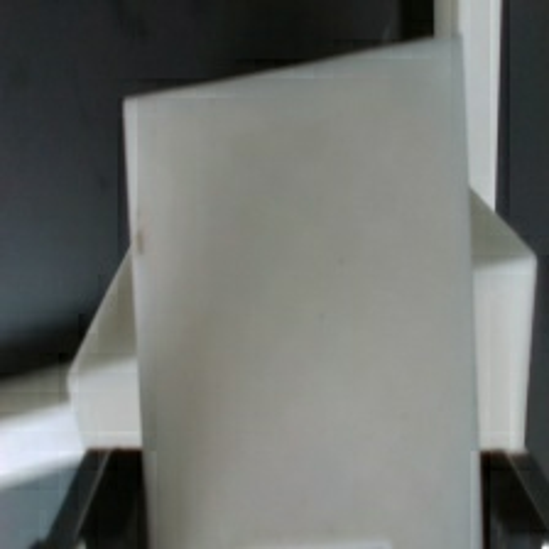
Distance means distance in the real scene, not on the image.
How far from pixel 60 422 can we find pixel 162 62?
129 mm

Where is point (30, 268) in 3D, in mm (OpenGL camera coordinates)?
(-147, 1, -231)

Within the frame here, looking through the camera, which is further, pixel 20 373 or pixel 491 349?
pixel 20 373

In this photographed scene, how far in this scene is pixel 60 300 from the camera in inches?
9.30

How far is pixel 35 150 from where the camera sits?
217 millimetres

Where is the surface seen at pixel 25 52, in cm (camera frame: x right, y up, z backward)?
(-13.5, 6.5, -20.6)

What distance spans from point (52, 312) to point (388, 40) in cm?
21.6

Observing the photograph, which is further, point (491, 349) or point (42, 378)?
point (42, 378)

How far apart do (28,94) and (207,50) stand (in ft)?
0.323

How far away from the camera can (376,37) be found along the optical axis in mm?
209

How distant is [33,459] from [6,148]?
101 mm

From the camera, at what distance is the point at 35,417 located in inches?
8.71

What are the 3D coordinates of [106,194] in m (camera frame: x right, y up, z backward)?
(-0.099, 0.024, -0.224)

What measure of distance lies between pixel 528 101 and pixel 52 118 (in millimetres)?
266

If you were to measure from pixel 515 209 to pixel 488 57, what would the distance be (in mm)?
76

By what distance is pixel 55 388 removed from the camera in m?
0.228

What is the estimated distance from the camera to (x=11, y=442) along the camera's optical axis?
0.732ft

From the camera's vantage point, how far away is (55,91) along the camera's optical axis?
21.1 cm

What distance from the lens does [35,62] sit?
20.7 centimetres

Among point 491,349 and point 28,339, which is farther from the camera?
point 28,339

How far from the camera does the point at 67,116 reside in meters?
0.214
